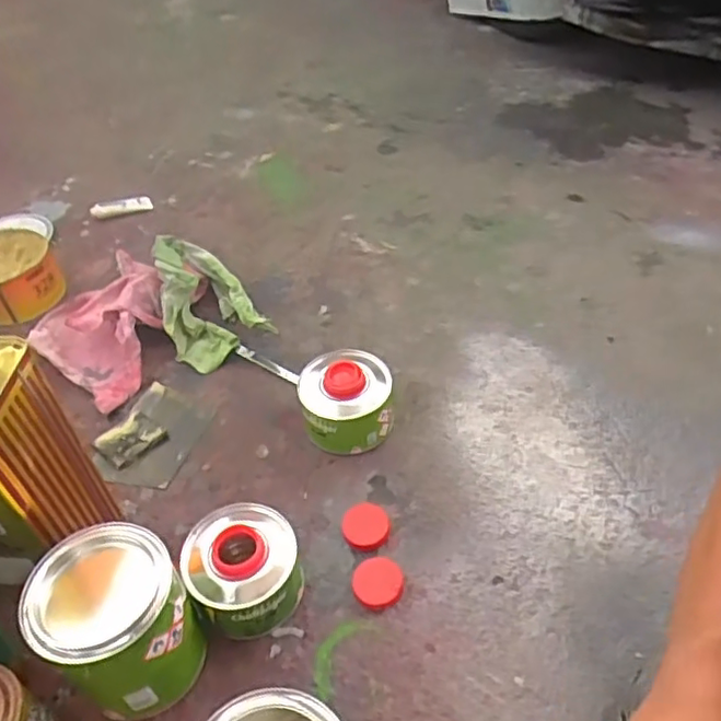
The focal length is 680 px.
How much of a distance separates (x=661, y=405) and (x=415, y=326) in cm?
30.6

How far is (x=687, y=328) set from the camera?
846mm

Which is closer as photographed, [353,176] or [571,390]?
[571,390]

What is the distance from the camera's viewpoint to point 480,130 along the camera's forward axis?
1.26 meters

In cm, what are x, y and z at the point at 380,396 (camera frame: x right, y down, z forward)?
(2.1, 3.9, 73.9)

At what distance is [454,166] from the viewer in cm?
116.6

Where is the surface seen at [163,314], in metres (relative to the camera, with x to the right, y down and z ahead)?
(-0.254, -0.059, 0.874)

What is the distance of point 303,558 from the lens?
25.88 inches

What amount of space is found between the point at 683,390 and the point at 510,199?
0.45 meters

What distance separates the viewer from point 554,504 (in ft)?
2.21

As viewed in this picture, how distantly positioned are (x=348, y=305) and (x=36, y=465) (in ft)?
1.58

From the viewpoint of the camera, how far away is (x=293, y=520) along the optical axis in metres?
0.69

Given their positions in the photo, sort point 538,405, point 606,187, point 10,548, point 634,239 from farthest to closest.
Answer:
point 606,187
point 634,239
point 538,405
point 10,548

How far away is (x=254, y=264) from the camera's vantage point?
1016mm

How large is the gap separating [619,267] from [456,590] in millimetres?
536

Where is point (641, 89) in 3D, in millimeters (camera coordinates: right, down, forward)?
(538, -519, 1291)

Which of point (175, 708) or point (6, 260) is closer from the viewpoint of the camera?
point (175, 708)

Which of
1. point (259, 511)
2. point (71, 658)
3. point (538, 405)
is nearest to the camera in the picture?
point (71, 658)

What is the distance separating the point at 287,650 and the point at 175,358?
1.352 feet

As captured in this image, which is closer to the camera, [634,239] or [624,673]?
[624,673]

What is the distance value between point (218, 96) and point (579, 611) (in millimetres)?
1310

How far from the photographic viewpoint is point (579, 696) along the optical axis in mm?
550

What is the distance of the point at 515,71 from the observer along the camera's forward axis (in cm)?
143.4
